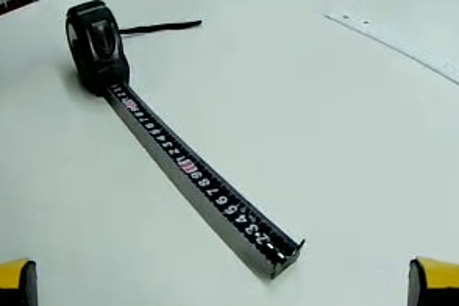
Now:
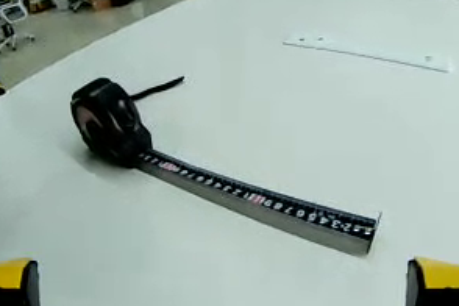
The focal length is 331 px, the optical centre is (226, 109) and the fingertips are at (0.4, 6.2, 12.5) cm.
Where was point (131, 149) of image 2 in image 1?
[105, 76]
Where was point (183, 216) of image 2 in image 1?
[116, 157]
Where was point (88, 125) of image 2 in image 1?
[73, 42]
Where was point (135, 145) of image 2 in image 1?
[109, 74]
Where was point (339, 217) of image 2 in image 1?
[260, 223]
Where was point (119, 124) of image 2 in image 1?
[95, 47]
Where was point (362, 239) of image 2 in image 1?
[270, 261]
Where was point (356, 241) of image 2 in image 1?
[263, 260]
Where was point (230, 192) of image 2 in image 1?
[167, 150]
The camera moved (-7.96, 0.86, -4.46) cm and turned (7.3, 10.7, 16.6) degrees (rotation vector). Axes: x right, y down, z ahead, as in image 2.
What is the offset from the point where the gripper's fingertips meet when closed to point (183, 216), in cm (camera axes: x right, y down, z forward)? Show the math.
In image 1: (116, 157)
Lens distortion: small
With the camera's turn undone = (116, 157) rotated by (-7.3, -10.7, -16.6) degrees = (65, 249)
Parallax in x = 65 - 183 = -118 px
Pixels from centre = 65 - 226 = -161 px
Depth = (focal length · move right - pixels from centre · move ahead) / parallax = (331 · (-7.96) - (-161) · (-4.46)) / (-118) = (-2634.76 - 718.06) / (-118) = -3352.82 / (-118) = 28.4 cm
Right of the camera ≈ -3.9 cm
Down from the camera ≈ 9.5 cm
From the fingertips = (right, down, depth) - fingertips = (-3.9, 9.5, 28.4) - (0.4, 6.2, 12.5) = (-4.3, 3.3, 15.9) cm
Is that point where the fingertips would close? no
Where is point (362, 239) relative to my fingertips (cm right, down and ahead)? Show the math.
In image 1: (270, 261)
Lens distortion: too large to triangulate
Depth ≈ 21.2 cm
Right of the camera ≈ 9.9 cm
Down from the camera ≈ 9.4 cm
From the fingertips = (right, down, depth) - fingertips = (9.9, 9.4, 21.2) - (0.4, 6.2, 12.5) = (9.5, 3.2, 8.7) cm
Is that point where the fingertips would close? no
